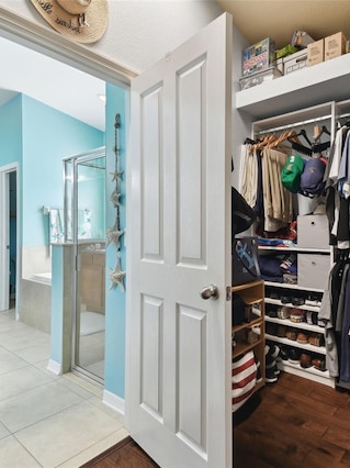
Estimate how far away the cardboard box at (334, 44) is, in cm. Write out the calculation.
Edges: (341, 32), (324, 60)
Actual size ≈ 23.3 cm
Apparent size = sqrt((341 - 324)^2 + (60 - 32)^2) = 33 px
Focal length ≈ 290 px
Distance = focal length * actual size / apparent size = 290 * 23.3 / 33 = 204.8 cm
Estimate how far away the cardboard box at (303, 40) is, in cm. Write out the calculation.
Edges: (293, 33), (307, 46)
Actual size ≈ 15.5 cm
Apparent size = sqrt((307 - 293)^2 + (46 - 33)^2) = 19 px
Distance = focal length * actual size / apparent size = 290 * 15.5 / 19 = 236.6 cm
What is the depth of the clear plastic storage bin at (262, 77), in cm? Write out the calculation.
Edges: (239, 85), (280, 71)
Actual size ≈ 37.0 cm
Apparent size = sqrt((280 - 239)^2 + (85 - 71)^2) = 43 px
Distance = focal length * actual size / apparent size = 290 * 37.0 / 43 = 249.5 cm
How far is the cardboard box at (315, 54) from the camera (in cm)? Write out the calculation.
Edges: (315, 41), (315, 64)
Actual size ≈ 17.0 cm
Apparent size = 64 - 41 = 23 px
Distance = focal length * actual size / apparent size = 290 * 17.0 / 23 = 214.3 cm
